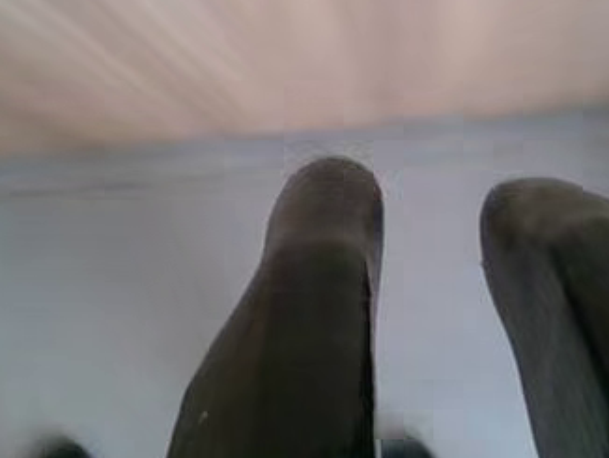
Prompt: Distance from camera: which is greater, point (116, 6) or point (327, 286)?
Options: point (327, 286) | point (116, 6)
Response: point (116, 6)

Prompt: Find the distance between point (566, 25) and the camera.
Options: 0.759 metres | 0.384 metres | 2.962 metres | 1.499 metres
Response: 0.384 metres

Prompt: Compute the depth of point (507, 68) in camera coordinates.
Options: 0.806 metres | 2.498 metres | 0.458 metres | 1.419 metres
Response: 0.458 metres

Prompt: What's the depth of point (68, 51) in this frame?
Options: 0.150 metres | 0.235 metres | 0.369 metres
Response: 0.369 metres

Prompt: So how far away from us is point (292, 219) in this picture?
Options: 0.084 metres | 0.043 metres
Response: 0.084 metres

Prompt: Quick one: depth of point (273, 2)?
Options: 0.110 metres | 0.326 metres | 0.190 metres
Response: 0.326 metres

